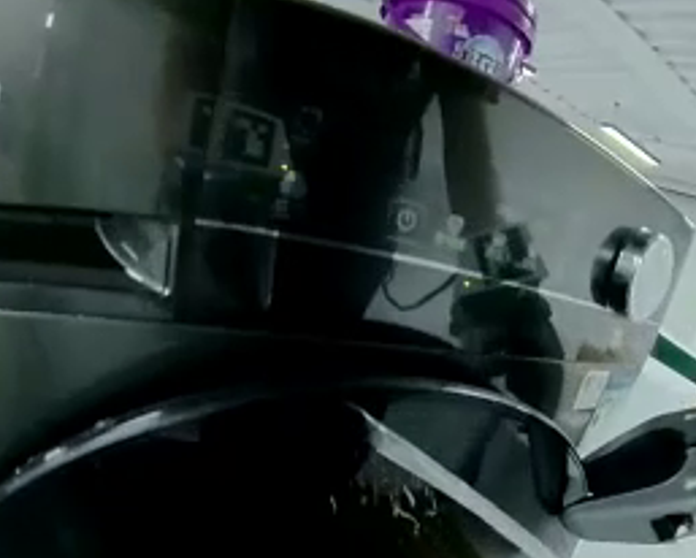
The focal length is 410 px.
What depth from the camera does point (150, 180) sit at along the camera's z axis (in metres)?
0.149

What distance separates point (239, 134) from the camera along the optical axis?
0.156m

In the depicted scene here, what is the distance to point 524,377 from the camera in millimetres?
245

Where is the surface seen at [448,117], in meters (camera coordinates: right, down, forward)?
(0.043, -0.072, 0.182)

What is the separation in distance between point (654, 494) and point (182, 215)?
10.92 inches

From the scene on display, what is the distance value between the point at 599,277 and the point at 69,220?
11.38 inches

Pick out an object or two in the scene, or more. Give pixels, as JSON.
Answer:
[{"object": "glossy washing machine door", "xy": [166, 518]}]

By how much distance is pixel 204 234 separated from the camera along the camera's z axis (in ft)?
0.526

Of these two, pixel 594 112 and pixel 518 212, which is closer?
pixel 518 212

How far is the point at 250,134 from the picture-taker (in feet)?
0.516

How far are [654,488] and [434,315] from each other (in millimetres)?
166

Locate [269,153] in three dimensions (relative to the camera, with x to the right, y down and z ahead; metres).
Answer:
(-0.030, -0.049, 0.161)

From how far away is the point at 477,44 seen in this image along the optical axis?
38.1cm

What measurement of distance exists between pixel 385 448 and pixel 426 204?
10.9 centimetres

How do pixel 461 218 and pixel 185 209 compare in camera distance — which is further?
pixel 461 218

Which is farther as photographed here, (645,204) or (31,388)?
(645,204)

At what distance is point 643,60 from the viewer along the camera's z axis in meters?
3.040

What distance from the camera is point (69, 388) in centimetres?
15.5
